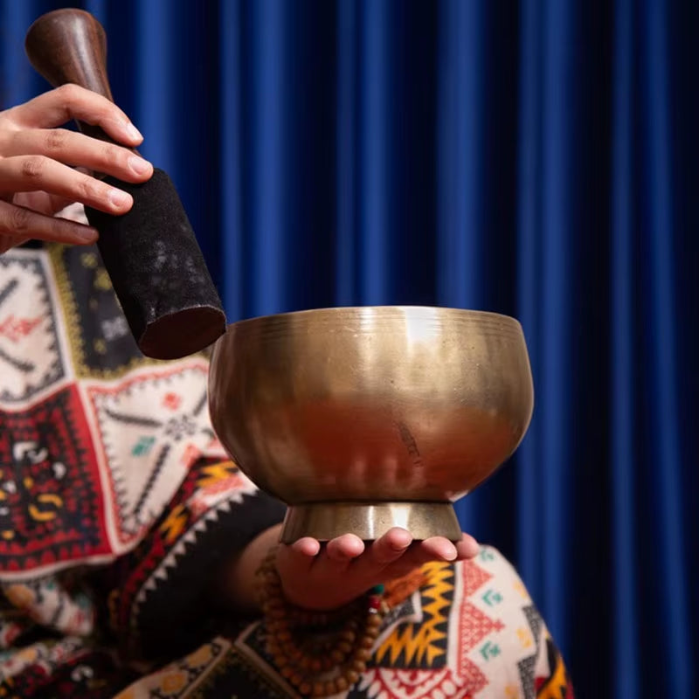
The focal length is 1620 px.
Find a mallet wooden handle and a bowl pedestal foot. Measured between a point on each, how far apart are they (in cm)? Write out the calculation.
Mallet wooden handle: at (70, 53), depth ≈ 94.9 cm
Bowl pedestal foot: at (370, 521), depth ≈ 87.8 cm
Offset across the image ≈ 31.9 cm
Depth offset = 94.9 - 87.8 = 7.1 cm
Distance = √(offset across the image² + depth offset²) = √(31.9² + 7.1²) = 32.7 cm
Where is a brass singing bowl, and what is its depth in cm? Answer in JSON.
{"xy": [371, 413], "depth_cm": 84.4}
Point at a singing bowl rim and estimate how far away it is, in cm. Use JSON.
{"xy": [371, 309], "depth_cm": 85.1}
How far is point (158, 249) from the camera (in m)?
0.848
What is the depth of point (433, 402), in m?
0.849
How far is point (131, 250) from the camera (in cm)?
85.2
